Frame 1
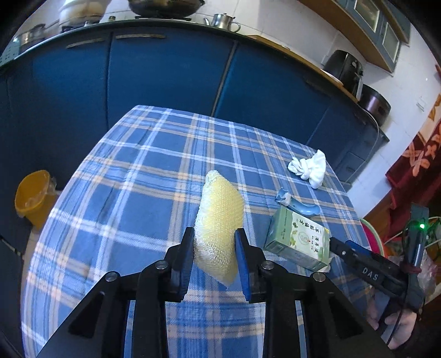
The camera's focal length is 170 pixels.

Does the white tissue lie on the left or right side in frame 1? Right
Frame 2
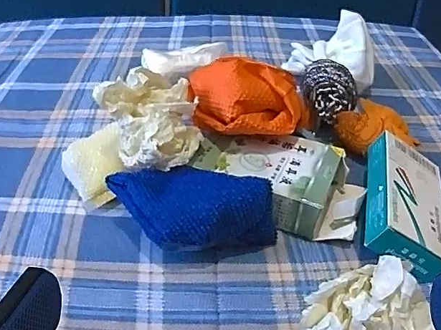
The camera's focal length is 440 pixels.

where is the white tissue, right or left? Right
